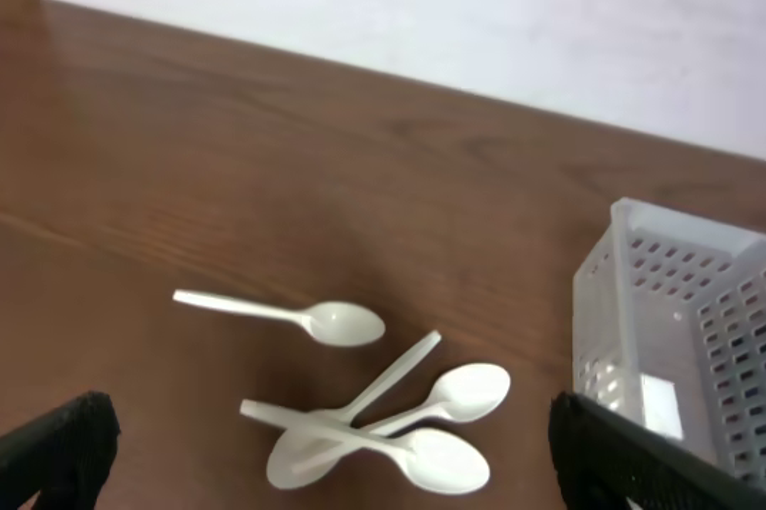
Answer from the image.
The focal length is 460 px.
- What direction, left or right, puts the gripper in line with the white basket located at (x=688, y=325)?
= right
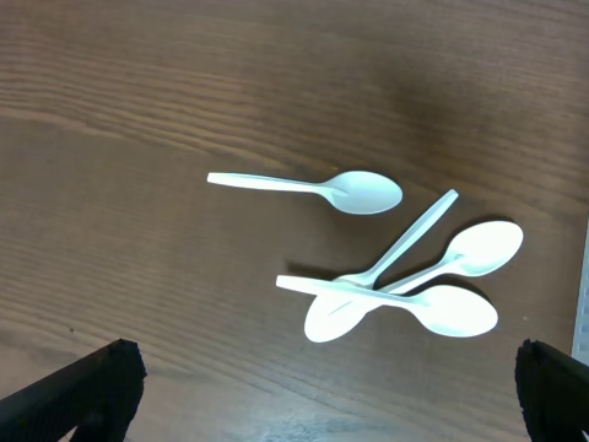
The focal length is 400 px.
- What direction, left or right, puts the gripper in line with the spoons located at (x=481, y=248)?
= right
